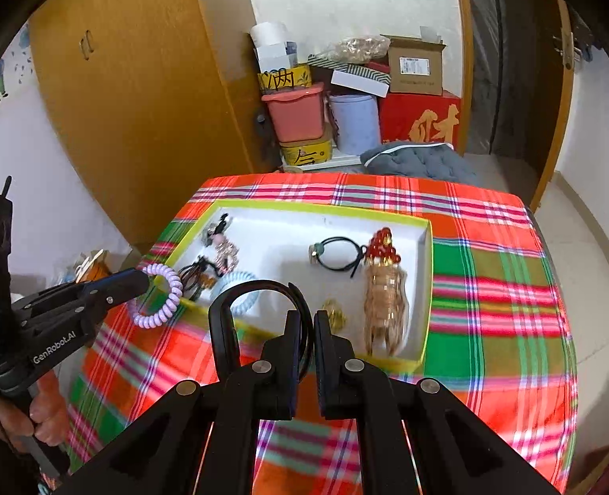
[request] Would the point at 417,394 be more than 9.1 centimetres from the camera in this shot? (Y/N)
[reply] N.
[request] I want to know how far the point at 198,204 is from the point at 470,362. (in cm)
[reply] 43.9 centimetres.
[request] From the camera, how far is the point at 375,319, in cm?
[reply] 14.6 centimetres.
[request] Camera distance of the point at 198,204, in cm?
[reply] 39.2 centimetres.
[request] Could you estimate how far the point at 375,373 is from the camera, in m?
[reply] 0.068 metres.
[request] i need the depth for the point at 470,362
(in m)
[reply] 0.156 metres.
